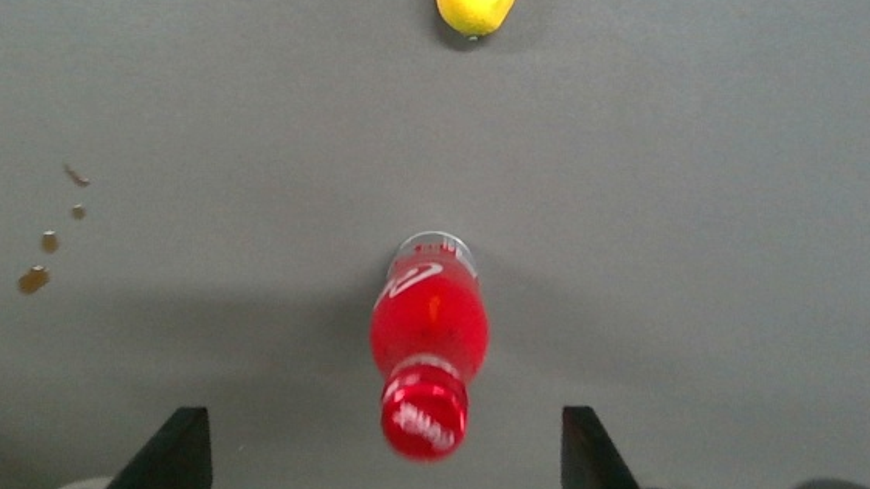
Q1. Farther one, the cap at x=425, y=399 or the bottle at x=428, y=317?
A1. the bottle

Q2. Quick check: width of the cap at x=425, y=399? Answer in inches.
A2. 1.0 inches

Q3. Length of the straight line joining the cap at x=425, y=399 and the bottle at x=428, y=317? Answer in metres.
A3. 0.049 metres

